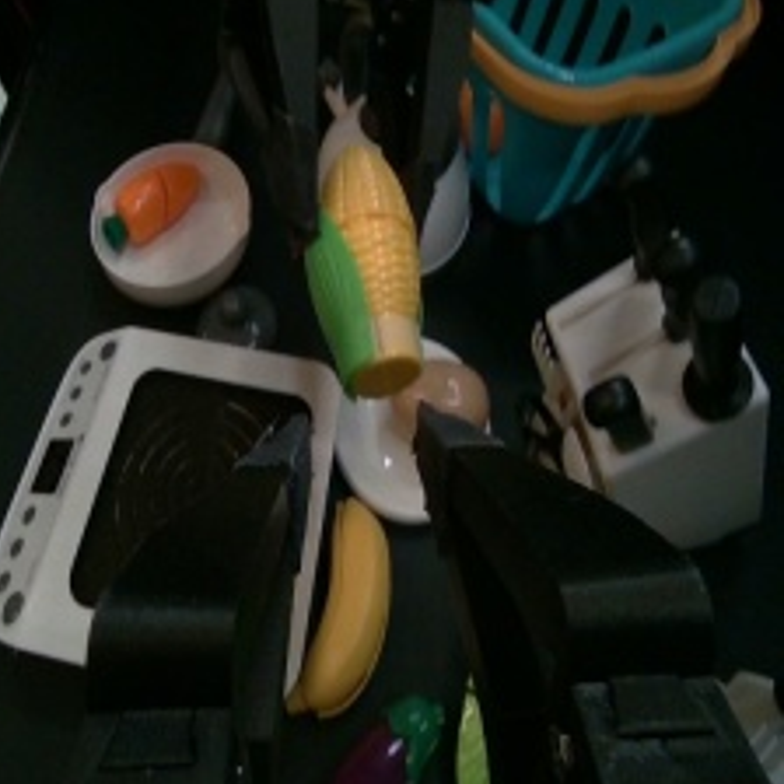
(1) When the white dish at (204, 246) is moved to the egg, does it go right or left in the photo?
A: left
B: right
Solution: B
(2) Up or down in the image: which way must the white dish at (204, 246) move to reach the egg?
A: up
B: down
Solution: B
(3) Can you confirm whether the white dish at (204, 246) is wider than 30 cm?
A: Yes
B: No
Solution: B
